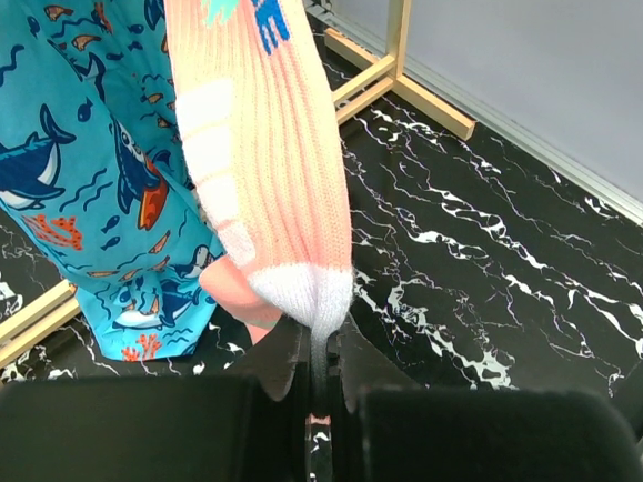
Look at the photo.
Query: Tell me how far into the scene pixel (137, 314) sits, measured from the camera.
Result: around 44.2 cm
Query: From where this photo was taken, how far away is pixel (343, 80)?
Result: around 62.3 cm
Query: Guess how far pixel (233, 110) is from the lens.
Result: around 12.2 cm
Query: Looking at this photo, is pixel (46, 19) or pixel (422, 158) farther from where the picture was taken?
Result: pixel (422, 158)
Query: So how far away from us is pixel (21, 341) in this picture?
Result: around 44.6 cm
